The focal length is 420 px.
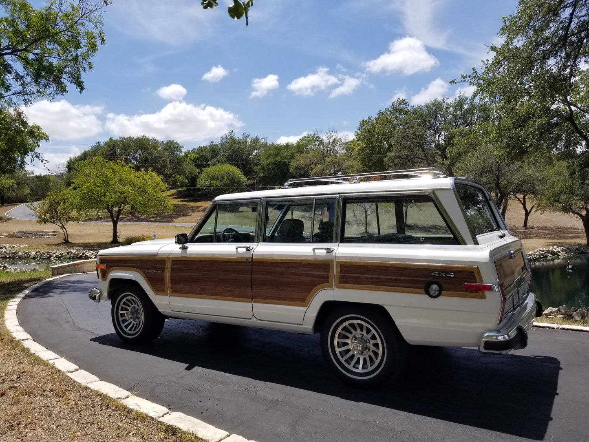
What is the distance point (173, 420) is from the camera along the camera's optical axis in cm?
373

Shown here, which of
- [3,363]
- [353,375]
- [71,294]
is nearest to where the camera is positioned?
[353,375]

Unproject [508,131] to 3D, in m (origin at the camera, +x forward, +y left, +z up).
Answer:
(15.44, -7.87, 3.28)

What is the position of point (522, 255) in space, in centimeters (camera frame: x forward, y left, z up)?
(493, -267, -40)

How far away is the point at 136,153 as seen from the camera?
79.5 meters

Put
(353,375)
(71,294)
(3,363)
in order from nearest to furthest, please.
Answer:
(353,375), (3,363), (71,294)

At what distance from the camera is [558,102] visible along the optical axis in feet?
47.9

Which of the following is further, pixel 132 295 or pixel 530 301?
pixel 132 295

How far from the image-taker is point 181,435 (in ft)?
11.3

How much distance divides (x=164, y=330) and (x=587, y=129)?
1650cm

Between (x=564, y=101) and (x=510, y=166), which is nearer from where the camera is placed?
(x=564, y=101)

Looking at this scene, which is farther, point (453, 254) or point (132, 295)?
point (132, 295)

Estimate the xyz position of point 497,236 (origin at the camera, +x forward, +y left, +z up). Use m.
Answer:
(4.68, -2.26, -0.17)

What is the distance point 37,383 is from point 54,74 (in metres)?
11.8

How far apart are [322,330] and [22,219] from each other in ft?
219

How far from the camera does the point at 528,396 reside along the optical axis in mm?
4113

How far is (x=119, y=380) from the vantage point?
482 cm

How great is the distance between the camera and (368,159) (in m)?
52.8

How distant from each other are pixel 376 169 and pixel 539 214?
21523 millimetres

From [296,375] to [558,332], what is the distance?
162 inches

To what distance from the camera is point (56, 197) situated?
32.7m

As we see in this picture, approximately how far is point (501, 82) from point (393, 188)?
12.9 meters

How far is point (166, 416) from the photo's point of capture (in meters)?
3.80
